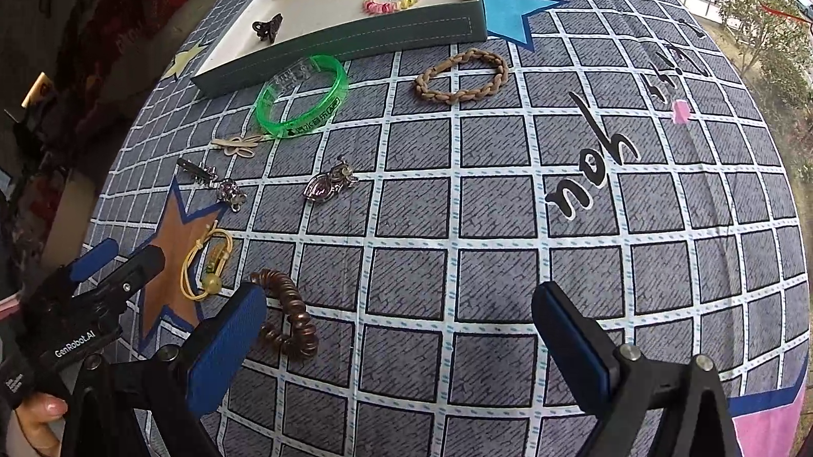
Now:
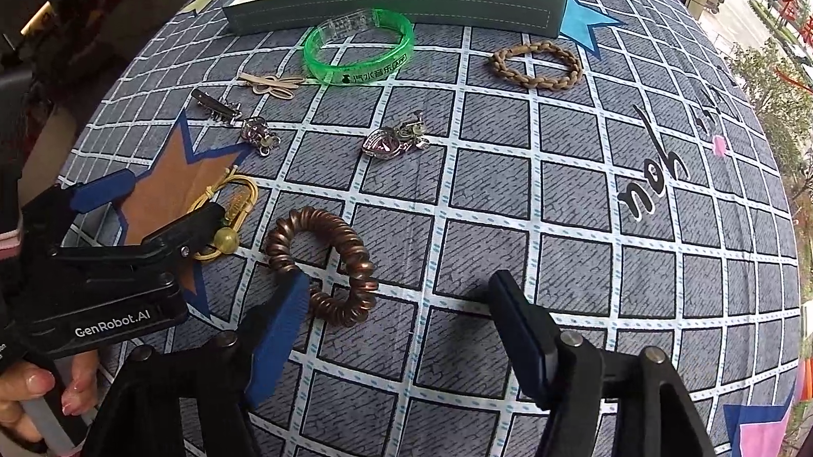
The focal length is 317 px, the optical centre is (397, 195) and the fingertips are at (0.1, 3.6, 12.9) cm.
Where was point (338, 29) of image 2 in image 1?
[284, 83]
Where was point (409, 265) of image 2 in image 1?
[345, 291]
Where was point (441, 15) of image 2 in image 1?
[371, 47]
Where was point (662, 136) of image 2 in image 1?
[604, 118]
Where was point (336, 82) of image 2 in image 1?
[285, 136]
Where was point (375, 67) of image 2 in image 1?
[312, 117]
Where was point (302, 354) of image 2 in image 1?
[276, 369]
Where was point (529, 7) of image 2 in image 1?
[448, 19]
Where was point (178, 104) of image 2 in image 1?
[170, 172]
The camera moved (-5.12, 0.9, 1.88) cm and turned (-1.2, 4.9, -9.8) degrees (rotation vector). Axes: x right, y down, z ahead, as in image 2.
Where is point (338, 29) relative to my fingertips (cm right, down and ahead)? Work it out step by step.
Same point in image 1: (284, 83)
Lens distortion: noticeable, but triangulation still works here
With the camera's turn undone = (284, 83) rotated by (1.2, -4.9, 9.8) degrees = (274, 51)
Parallax in x = 274 - 338 = -64 px
Pixels from centre = 274 - 397 = -123 px
Depth = (focal length × move right - pixels from centre × move ahead) / parallax = (317 × (-5.12) - (-123) × 1.88) / (-64) = (-1623.04 - (-231.24)) / (-64) = -1391.8 / (-64) = 21.7 cm
Right of the camera ≈ -4.6 cm
Down from the camera ≈ -12.8 cm
Offset = (right, down, depth) - fingertips = (-4.6, -12.8, 21.7) - (0.1, 3.6, 12.9) = (-4.7, -16.4, 8.8) cm
Between the fingers? no
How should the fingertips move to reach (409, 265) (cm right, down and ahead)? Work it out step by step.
Same point in image 1: (345, 291)
Lens distortion: small
With the camera's turn undone = (345, 291) rotated by (1.2, -4.9, 9.8) degrees = (302, 273)
Parallax in x = 302 - 409 = -107 px
Pixels from centre = 302 - 397 = -95 px
Depth = (focal length × move right - pixels from centre × move ahead) / parallax = (317 × (-5.12) - (-95) × 1.88) / (-107) = (-1623.04 - (-178.6)) / (-107) = -1444.44 / (-107) = 13.5 cm
Right of the camera = (x - centre x) × depth / focal length = (409 - 397) × 13.5 / 317 = 0.5 cm
Down from the camera = (y - centre y) × depth / focal length = (265 - 195) × 13.5 / 317 = 3.0 cm
Offset = (right, down, depth) - fingertips = (0.5, 3.0, 13.5) - (0.1, 3.6, 12.9) = (0.4, -0.6, 0.6) cm
Between the fingers? maybe
